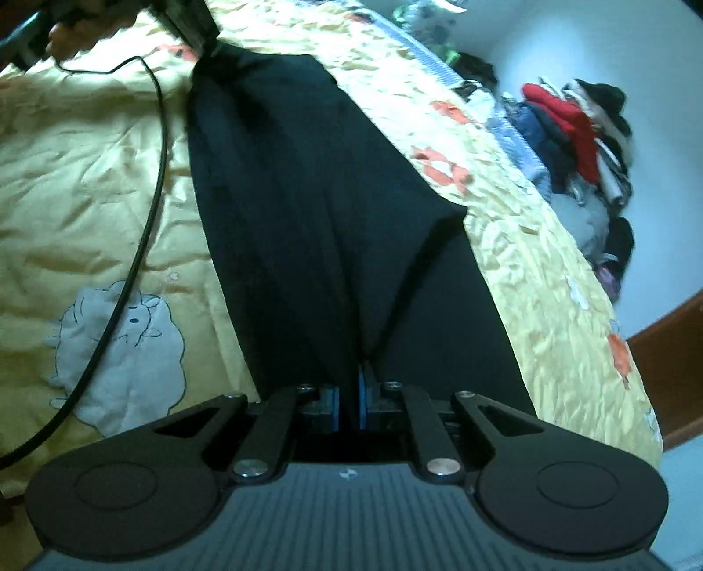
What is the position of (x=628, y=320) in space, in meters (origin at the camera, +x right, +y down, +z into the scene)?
(1.879, 0.168, 1.606)

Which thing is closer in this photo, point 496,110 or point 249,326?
point 249,326

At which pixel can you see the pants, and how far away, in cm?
[307, 211], 18.6 cm

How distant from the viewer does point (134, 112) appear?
0.610 feet

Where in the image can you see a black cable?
(159, 184)

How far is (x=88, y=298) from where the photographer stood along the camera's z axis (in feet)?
0.385

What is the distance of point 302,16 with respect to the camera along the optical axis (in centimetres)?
52.5

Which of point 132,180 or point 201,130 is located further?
point 201,130

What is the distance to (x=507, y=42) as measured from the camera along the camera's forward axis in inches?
75.62

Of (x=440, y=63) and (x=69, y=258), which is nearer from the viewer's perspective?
(x=69, y=258)

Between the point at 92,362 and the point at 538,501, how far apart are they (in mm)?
157

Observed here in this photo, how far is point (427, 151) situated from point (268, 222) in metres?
0.304

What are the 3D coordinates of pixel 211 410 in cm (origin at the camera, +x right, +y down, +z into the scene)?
(-3.6, 3.0, 7.7)

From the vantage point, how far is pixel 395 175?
26.1cm

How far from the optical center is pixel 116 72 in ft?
0.641

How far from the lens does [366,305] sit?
19.3cm

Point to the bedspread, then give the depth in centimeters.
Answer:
(110,175), 15.3 centimeters

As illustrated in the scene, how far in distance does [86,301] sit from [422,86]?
730 mm

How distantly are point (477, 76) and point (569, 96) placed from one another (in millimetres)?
922

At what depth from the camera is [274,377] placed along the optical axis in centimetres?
14.4
